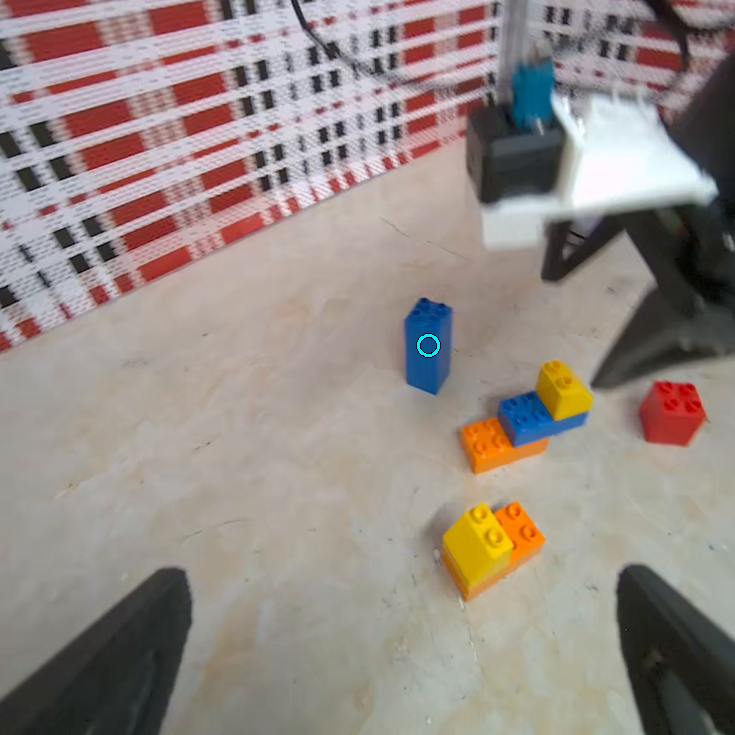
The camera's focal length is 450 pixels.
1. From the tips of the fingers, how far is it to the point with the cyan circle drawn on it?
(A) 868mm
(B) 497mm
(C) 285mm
C
